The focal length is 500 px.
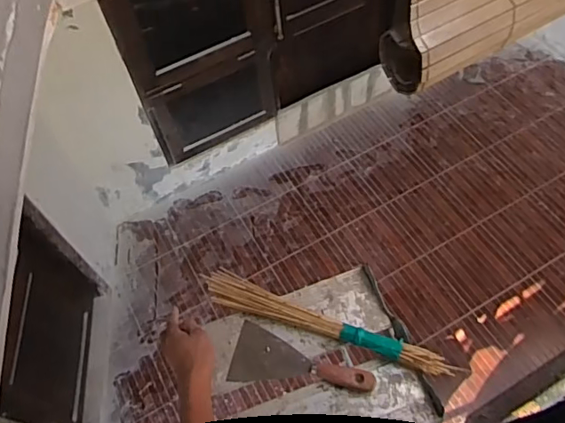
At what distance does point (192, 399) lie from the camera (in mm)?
642

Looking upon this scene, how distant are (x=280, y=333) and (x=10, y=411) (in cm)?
199.2

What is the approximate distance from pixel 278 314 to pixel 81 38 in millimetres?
2018

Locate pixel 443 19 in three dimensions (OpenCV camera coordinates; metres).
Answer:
(0.254, -0.302, 0.795)

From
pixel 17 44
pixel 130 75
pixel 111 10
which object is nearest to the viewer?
pixel 17 44

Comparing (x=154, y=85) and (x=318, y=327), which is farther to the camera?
(x=154, y=85)

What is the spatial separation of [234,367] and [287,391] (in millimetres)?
84

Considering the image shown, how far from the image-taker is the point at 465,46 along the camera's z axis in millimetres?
826

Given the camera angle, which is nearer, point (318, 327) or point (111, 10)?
point (318, 327)

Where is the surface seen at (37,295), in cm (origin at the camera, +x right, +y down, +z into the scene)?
(-118.1, 40.5, 243.2)

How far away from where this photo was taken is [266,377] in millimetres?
723

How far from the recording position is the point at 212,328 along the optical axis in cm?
76.7

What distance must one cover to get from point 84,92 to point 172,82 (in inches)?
18.90

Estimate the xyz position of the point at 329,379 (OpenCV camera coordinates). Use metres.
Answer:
(0.066, 0.235, 0.708)

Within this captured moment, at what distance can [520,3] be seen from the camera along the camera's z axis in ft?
2.767

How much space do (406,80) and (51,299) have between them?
2.270 meters

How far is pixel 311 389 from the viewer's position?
0.711 meters

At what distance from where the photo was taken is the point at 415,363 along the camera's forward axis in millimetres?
697

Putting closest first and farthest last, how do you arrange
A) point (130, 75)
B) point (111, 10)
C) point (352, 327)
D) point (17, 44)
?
point (17, 44)
point (352, 327)
point (111, 10)
point (130, 75)

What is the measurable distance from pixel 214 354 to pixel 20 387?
199.6cm

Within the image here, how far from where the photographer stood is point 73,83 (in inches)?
96.43

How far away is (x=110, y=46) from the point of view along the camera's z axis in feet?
7.957
